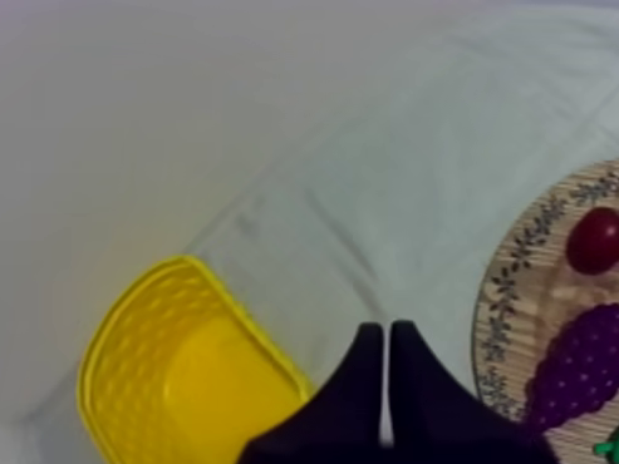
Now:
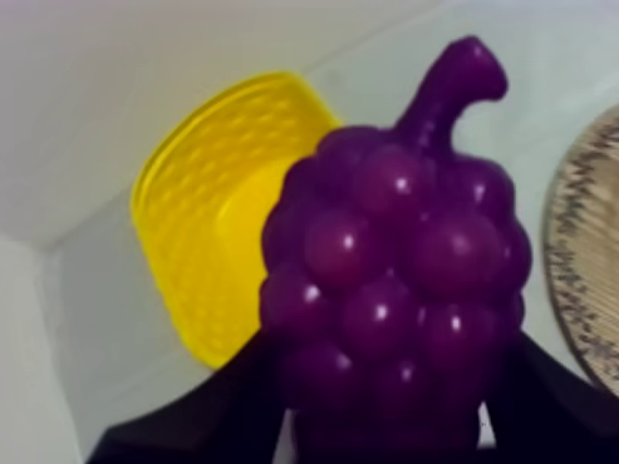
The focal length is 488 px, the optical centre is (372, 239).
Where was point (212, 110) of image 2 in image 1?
[128, 301]
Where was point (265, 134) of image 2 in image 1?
[186, 306]
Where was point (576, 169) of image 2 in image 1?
[498, 288]
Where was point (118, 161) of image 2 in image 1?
[62, 340]
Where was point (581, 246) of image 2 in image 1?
[512, 369]
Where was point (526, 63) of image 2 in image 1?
[431, 171]
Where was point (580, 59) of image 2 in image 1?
[487, 153]
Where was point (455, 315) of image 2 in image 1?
out of view
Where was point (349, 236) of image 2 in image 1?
out of view
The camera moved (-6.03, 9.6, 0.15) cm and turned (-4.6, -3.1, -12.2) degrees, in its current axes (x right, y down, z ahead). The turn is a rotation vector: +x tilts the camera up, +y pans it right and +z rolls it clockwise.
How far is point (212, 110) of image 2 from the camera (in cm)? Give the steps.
In image 1: (128, 301)
Lens distortion: too large to triangulate
Depth by eye: about 41.8 cm
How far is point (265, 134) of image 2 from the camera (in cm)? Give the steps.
In image 1: (186, 306)
Lens distortion: too large to triangulate
Depth by eye: about 46.7 cm
